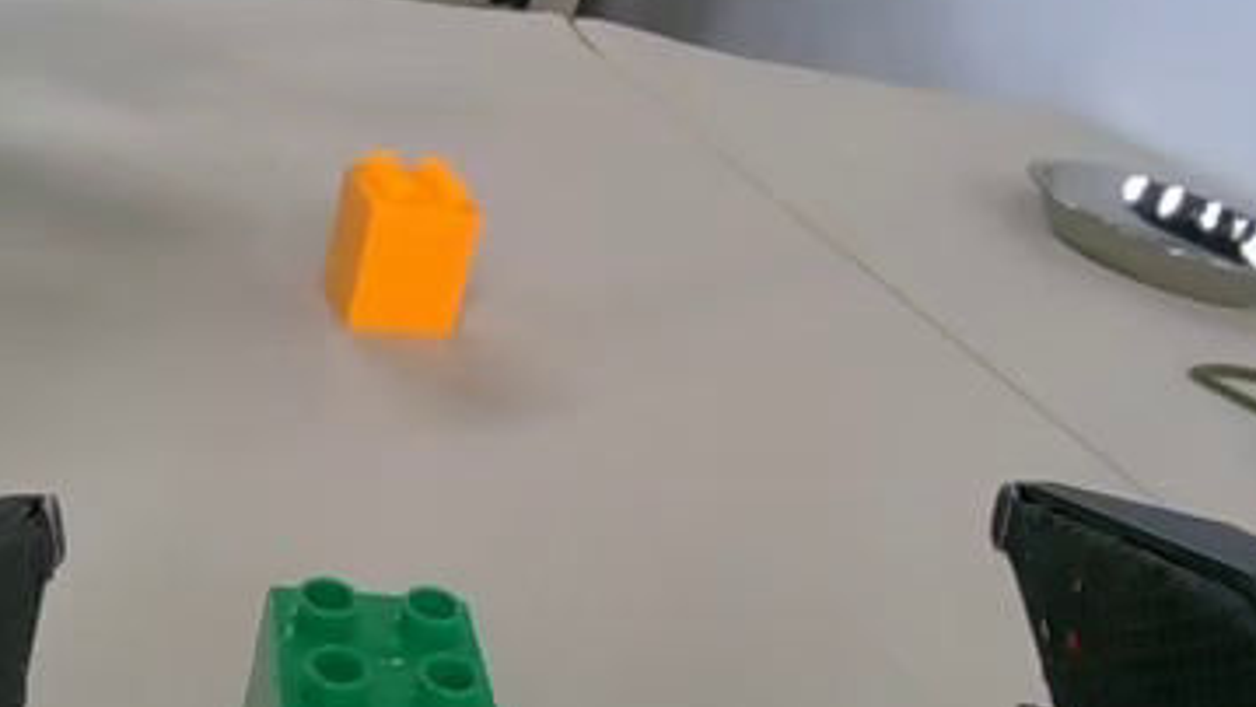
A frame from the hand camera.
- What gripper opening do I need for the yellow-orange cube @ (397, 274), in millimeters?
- 39 millimeters
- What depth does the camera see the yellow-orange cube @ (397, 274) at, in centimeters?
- 37.3 centimeters
